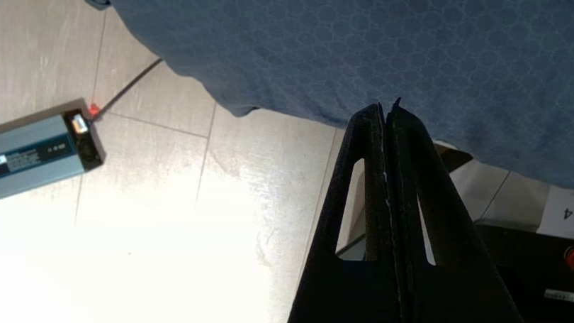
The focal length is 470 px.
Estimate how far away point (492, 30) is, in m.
0.176
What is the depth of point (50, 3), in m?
0.698
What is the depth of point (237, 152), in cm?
72.9
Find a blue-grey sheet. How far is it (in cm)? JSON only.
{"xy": [561, 5], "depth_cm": 16.5}
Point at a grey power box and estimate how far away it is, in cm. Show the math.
Location: (42, 152)
Endpoints: (14, 129), (33, 188)
Size in the image = √((33 − 14)² + (188 − 129)²) = 62 px
Real size ≈ 9.9 cm
Distance from the camera = focal length × real size ÷ size in the image = 470 × 9.9 ÷ 62 = 75.0 cm
